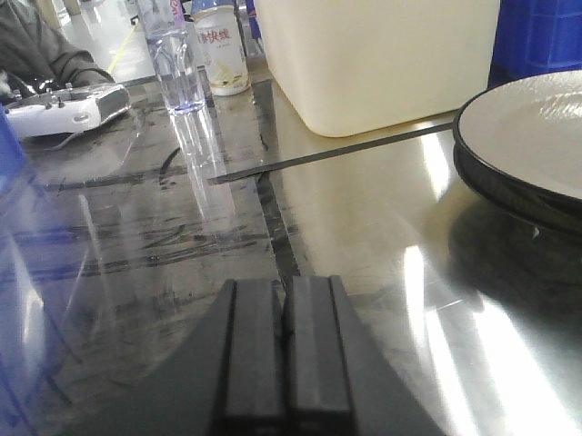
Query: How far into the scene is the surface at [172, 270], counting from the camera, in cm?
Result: ~37.0 centimeters
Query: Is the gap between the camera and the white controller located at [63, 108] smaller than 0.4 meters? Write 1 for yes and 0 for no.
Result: 0
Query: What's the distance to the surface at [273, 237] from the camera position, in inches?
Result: ~15.2 inches
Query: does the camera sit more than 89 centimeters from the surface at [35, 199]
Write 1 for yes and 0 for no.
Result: 0
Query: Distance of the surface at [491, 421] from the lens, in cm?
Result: ~23.0 centimeters
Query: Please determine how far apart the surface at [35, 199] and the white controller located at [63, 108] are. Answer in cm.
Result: ~15.6 centimeters
